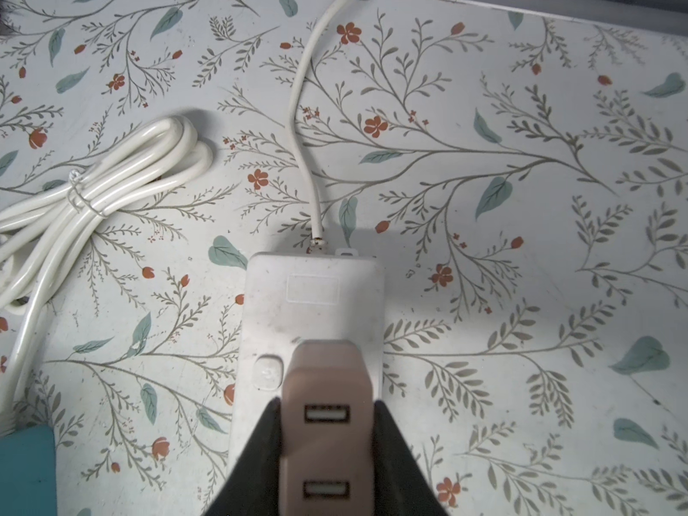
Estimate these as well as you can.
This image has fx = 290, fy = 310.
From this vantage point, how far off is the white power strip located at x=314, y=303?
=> 6.2 inches.
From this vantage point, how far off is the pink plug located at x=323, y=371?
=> 3.2 inches.
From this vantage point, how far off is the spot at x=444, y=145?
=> 7.9 inches.
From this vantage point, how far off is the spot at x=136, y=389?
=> 7.2 inches.
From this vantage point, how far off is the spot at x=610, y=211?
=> 7.5 inches.
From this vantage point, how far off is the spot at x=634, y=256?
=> 7.3 inches.
